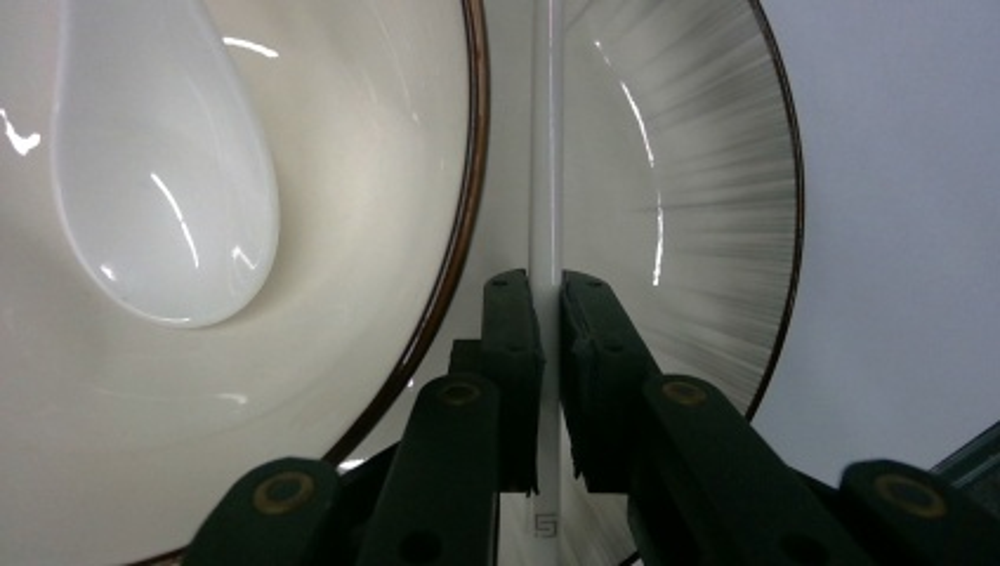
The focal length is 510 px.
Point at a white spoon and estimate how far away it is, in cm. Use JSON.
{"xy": [166, 178], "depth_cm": 9.7}
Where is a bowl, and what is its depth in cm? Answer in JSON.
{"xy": [354, 178], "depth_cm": 10.9}
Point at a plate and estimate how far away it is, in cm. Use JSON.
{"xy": [694, 178], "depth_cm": 11.3}
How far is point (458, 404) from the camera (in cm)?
6.8
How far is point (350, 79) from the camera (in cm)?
10.5
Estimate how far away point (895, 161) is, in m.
0.131
